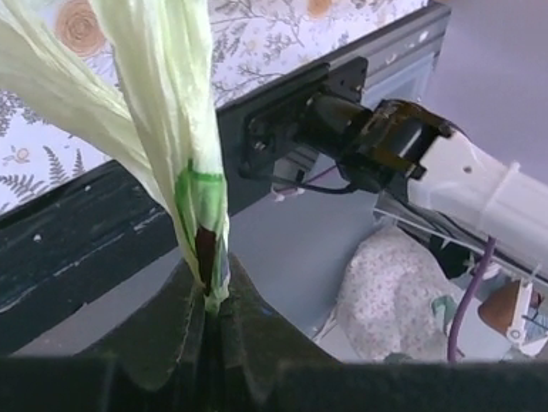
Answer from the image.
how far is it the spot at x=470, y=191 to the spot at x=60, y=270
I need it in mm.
Around 344 mm
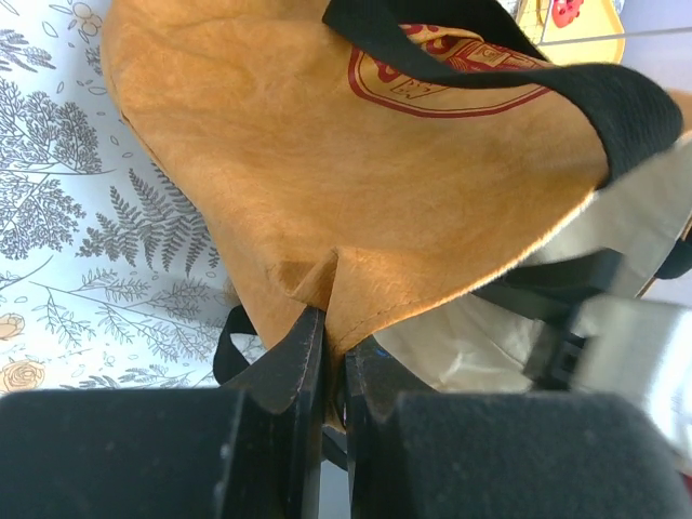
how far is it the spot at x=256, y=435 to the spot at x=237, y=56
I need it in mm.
Around 292 mm
